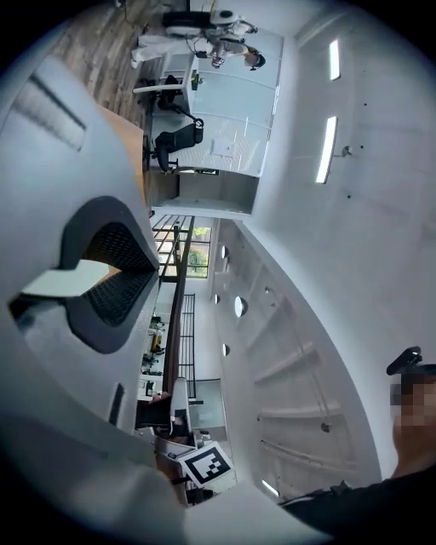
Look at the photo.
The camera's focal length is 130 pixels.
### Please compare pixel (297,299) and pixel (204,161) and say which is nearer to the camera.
pixel (297,299)

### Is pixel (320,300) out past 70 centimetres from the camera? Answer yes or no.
yes

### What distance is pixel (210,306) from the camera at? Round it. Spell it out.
eight hundred four centimetres

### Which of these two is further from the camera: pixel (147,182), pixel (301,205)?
pixel (301,205)

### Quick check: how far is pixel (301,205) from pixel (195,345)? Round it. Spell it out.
seven hundred forty-six centimetres

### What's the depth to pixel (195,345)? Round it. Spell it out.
six hundred twenty centimetres

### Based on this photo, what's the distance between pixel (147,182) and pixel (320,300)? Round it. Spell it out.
three hundred fifty centimetres

